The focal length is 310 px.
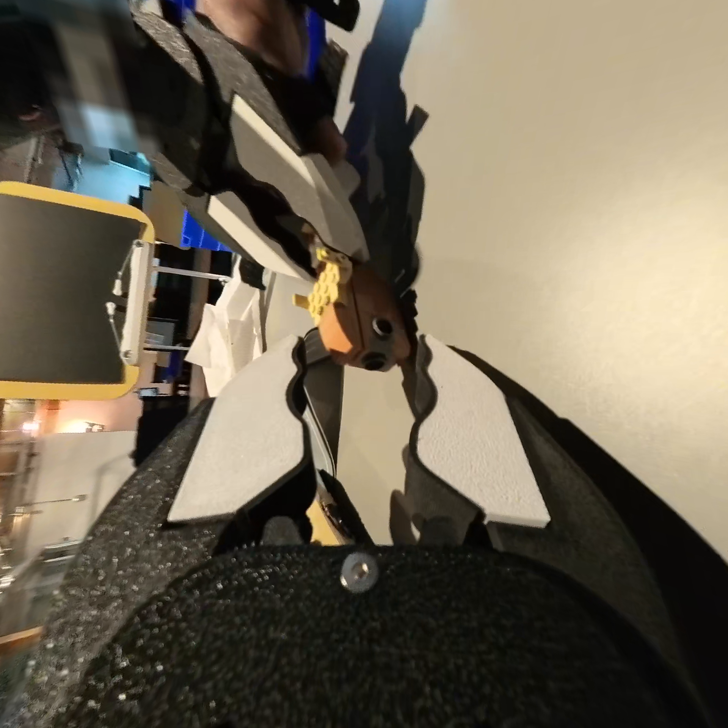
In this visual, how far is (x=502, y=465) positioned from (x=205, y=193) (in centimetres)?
20.5

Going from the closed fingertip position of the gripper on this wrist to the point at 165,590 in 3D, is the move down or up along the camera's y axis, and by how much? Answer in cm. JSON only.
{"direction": "down", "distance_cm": 4.6}

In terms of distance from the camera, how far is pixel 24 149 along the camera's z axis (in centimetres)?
425.3

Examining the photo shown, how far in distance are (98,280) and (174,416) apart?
91.51 inches

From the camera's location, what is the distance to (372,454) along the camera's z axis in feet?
0.613

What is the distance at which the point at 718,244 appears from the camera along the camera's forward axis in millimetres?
76

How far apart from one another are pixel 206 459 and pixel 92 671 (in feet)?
0.121

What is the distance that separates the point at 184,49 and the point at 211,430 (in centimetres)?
17.0

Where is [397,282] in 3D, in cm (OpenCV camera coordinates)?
(2.0, -4.9, 18.1)

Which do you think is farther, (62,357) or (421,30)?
(62,357)

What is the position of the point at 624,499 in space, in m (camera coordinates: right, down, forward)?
(0.074, 0.038, 0.086)

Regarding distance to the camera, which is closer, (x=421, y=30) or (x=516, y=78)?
(x=516, y=78)

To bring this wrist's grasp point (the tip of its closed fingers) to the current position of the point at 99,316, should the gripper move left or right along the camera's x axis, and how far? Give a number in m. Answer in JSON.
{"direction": "left", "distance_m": 0.437}

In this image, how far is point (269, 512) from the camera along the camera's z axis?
0.215 feet

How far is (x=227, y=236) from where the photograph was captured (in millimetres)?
189

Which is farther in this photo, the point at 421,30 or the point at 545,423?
the point at 421,30

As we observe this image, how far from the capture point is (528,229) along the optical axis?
0.118 m

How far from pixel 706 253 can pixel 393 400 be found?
130 millimetres

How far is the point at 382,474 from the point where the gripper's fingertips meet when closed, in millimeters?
83

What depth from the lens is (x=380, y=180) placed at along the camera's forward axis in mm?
208

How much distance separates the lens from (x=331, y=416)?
23.3cm

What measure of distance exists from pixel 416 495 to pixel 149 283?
631 millimetres

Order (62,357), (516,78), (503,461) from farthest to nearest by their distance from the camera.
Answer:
1. (62,357)
2. (516,78)
3. (503,461)

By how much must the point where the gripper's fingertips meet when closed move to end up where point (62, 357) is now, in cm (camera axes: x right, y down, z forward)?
(-47.8, 0.1, 34.3)

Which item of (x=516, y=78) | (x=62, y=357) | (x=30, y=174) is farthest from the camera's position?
(x=30, y=174)

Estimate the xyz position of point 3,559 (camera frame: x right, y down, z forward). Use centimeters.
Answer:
(-546.4, 296.0, 462.6)

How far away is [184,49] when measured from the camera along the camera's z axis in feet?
0.442
